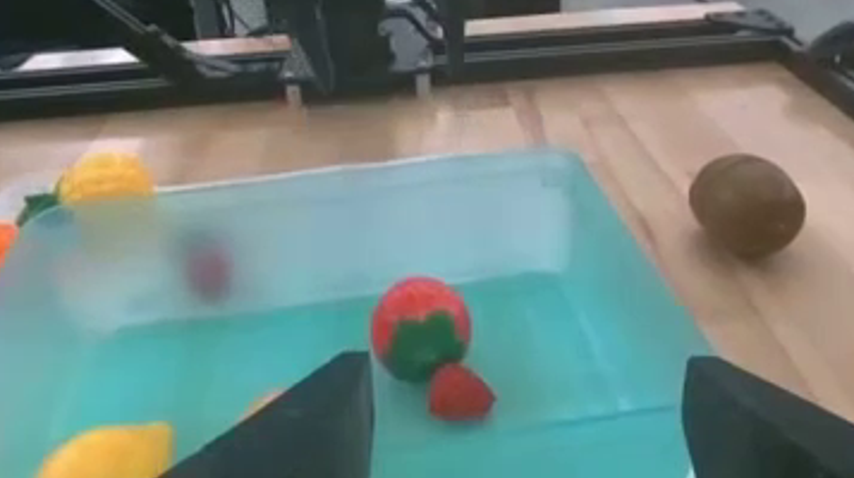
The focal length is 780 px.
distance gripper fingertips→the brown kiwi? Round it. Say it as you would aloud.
thirty-three centimetres
